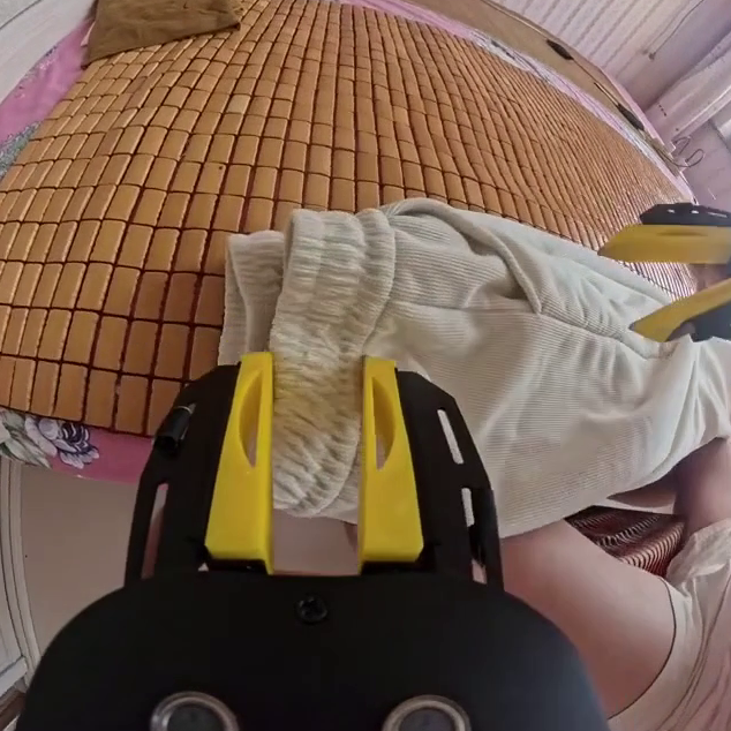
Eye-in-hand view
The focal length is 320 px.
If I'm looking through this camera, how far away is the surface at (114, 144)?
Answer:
Roughly 212 millimeters.
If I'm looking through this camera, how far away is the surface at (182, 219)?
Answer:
Roughly 226 millimeters.
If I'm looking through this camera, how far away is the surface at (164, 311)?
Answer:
Roughly 206 millimeters.
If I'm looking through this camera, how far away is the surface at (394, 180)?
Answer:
Roughly 303 millimeters.
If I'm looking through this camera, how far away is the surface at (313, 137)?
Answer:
Roughly 286 millimeters.
